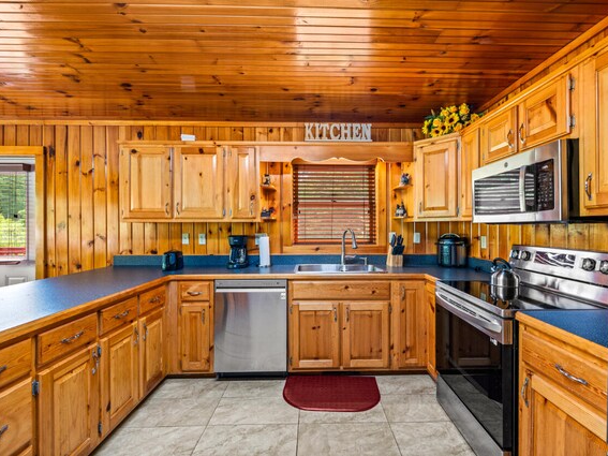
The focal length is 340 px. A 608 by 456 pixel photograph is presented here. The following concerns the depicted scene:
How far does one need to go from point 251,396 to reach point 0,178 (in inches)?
128

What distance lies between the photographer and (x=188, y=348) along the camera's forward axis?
9.37ft

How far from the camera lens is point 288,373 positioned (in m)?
2.89

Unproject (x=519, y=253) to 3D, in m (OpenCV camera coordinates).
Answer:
(1.44, 0.17, 2.20)

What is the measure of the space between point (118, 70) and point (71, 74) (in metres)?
0.39

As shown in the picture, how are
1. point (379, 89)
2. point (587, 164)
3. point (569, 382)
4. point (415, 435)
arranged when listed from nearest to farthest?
point (569, 382), point (587, 164), point (415, 435), point (379, 89)

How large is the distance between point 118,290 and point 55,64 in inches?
63.1

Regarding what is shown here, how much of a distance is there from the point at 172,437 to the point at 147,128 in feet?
9.19

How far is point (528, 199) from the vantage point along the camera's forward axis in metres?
1.78

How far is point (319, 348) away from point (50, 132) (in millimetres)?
3340

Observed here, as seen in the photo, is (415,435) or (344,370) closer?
(415,435)

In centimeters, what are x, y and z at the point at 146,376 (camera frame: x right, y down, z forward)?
(-113, 107, 251)

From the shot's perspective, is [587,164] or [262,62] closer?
[587,164]

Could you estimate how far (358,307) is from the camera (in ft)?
9.28

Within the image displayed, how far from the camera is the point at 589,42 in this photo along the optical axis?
188cm

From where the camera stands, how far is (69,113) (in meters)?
3.31

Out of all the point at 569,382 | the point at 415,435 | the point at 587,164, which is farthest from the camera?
the point at 415,435

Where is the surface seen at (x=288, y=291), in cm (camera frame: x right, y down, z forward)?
(-12, 53, 284)

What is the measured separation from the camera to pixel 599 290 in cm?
157

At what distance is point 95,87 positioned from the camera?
2.74 metres

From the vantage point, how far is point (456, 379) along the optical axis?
2040 millimetres

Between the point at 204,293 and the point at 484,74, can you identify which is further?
the point at 204,293

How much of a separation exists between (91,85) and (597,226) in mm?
3520
